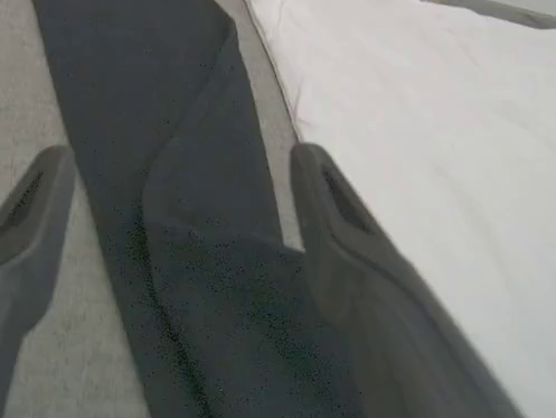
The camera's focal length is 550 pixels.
I want to know how far the spot at pixel <167, 12> is from the camera.
Answer:
31.4cm
Is the spot at pixel <547, 191> set back farther from the camera than the spot at pixel <88, 119>? Reply YES or NO.
Answer:
YES
Okay, the spot at pixel <476, 398> versus the spot at pixel <126, 55>: which one's closer to the camera?
Answer:
the spot at pixel <476, 398>
I need to know which is nearer the camera, the spot at pixel <368, 174> or the spot at pixel <474, 410>.
Answer:
the spot at pixel <474, 410>
